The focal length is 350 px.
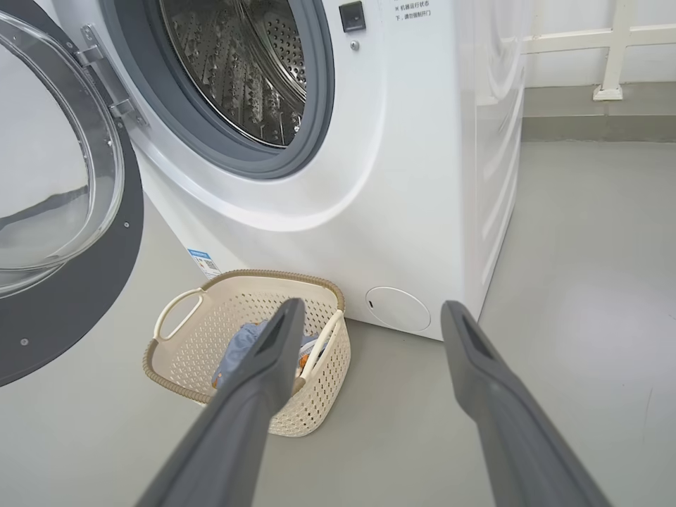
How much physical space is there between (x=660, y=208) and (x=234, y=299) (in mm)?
838

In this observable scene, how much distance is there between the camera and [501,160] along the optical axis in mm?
486

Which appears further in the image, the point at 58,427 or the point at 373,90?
the point at 58,427

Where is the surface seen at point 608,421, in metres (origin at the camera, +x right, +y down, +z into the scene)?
(0.330, 0.206, 0.396)

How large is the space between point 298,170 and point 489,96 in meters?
0.244

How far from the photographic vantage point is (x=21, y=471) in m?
0.589

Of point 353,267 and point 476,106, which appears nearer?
point 476,106

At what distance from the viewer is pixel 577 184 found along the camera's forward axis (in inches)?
29.70

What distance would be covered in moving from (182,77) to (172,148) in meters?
0.105

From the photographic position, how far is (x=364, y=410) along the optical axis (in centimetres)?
50.1

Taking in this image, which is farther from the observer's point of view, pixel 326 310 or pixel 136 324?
pixel 136 324

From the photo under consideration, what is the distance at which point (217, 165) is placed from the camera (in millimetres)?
532

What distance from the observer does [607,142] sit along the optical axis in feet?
2.766

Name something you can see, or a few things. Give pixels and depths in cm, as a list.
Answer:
- white railing (615, 52): 80.7 cm
- darker grey skirting (658, 130): 77.5 cm
- smooth grey floor (651, 317): 47.7 cm

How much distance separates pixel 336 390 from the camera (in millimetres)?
494

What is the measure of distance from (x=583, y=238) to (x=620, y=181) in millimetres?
229

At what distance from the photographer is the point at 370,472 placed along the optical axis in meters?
0.438

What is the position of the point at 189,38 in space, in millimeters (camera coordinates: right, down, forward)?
(-228, -332, 545)
